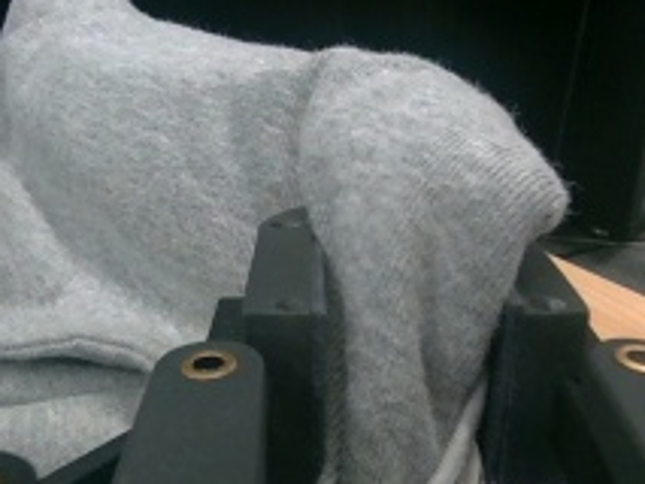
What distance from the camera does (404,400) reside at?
0.086m

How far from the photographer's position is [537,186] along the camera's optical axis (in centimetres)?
8.6

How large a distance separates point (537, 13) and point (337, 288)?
4.290 ft

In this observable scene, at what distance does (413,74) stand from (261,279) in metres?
0.042

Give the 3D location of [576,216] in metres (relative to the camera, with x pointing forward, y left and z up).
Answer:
(1.598, -0.623, 0.062)

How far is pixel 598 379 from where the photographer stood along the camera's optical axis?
0.072 m

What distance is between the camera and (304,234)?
0.321 feet

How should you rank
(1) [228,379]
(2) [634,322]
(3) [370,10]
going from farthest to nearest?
(3) [370,10] > (2) [634,322] > (1) [228,379]

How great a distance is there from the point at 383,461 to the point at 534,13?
132.0 cm

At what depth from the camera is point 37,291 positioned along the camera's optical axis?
14.3 centimetres

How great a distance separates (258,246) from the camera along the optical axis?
9.5cm

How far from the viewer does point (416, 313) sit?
0.286ft

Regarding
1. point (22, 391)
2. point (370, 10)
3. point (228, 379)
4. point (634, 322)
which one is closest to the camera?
point (228, 379)

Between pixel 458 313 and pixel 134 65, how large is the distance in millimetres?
95

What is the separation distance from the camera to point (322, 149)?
3.93 inches

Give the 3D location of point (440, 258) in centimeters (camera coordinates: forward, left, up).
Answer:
(8.7, -1.6, -0.2)

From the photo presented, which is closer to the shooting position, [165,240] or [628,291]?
[165,240]

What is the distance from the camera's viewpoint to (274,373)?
79 millimetres

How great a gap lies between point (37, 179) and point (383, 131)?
0.322 feet

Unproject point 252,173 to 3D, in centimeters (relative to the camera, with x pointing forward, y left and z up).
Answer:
(12.7, 1.3, 1.3)

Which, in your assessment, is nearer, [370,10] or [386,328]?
[386,328]

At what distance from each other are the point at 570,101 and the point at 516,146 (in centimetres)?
134.7

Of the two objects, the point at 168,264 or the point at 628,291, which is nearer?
the point at 168,264
